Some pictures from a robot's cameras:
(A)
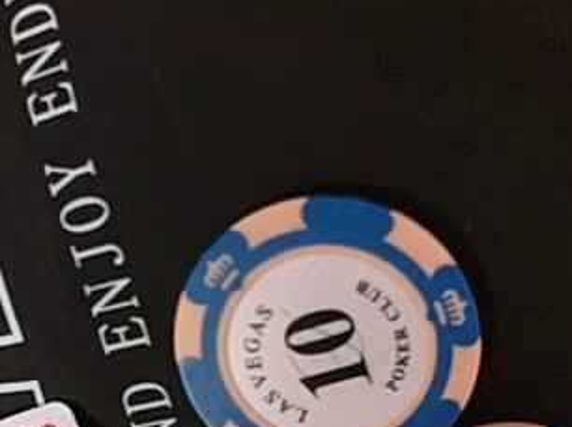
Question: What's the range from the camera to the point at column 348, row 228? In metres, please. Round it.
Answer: 0.08

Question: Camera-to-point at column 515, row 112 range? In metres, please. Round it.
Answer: 0.07

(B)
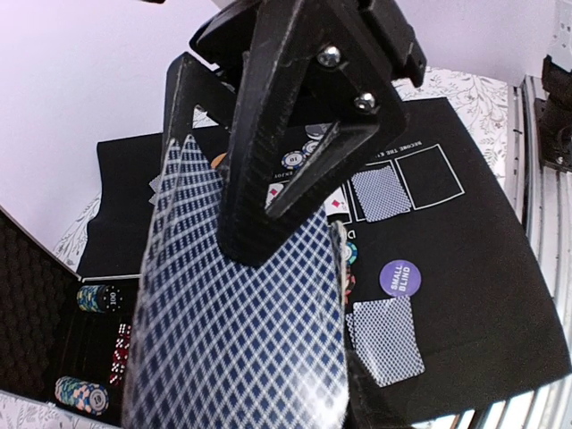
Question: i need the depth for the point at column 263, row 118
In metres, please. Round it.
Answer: 0.08

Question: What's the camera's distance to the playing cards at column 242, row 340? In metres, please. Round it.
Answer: 0.06

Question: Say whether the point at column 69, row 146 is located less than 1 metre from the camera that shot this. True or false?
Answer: True.

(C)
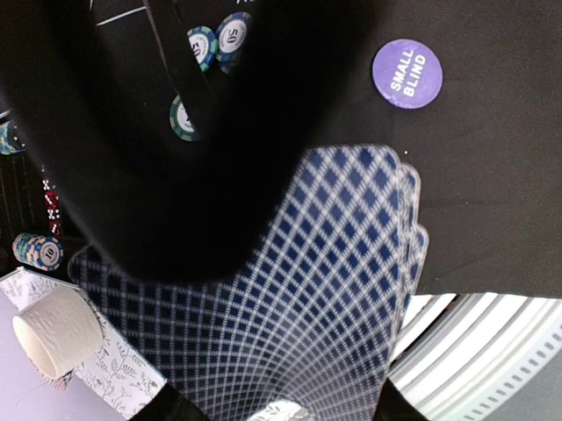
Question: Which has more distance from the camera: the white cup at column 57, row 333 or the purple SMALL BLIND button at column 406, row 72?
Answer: white cup

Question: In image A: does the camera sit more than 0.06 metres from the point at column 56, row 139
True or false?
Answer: True.

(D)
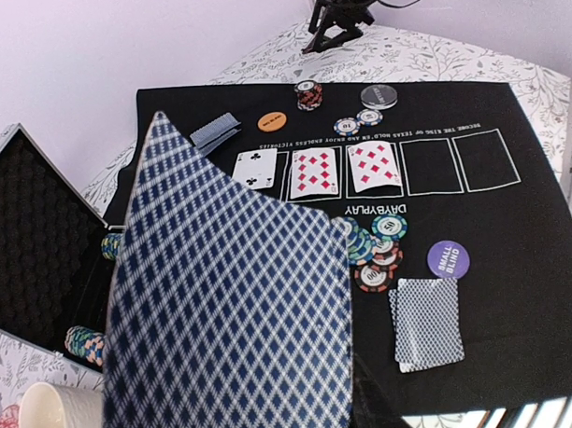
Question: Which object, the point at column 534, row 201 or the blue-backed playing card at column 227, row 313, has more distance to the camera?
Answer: point at column 534, row 201

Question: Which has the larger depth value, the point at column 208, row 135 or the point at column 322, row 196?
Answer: point at column 208, row 135

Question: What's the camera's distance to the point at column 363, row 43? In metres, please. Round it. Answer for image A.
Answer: 0.07

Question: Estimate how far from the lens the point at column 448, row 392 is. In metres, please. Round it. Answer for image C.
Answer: 0.21

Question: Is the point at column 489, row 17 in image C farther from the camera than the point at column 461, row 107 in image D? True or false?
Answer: False.

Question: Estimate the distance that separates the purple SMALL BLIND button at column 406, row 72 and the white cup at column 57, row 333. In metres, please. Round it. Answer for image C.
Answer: 0.41

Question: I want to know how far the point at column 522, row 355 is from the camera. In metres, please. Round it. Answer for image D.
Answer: 0.22

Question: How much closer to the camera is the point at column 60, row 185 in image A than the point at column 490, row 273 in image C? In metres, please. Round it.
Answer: 0.10

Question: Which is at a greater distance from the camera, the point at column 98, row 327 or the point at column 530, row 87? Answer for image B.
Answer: point at column 530, row 87

